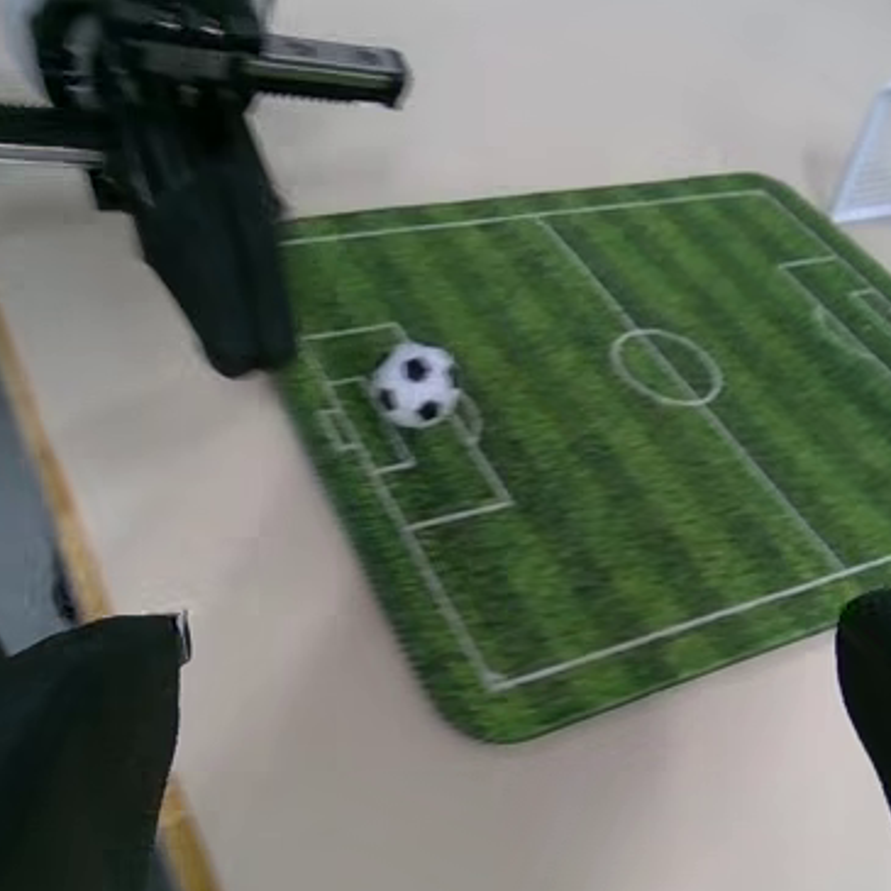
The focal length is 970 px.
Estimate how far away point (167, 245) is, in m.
0.233
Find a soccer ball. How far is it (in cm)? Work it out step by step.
Position in the image: (413, 379)
Opposite edges: (372, 385), (457, 385)
Apparent size = 457 - 372 = 85 px
True size ≈ 2.3 cm
Depth = focal length · true size / apparent size = 970 · 2.3 / 85 = 26.2 cm
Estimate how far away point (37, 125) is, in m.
0.257
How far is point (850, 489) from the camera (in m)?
0.283
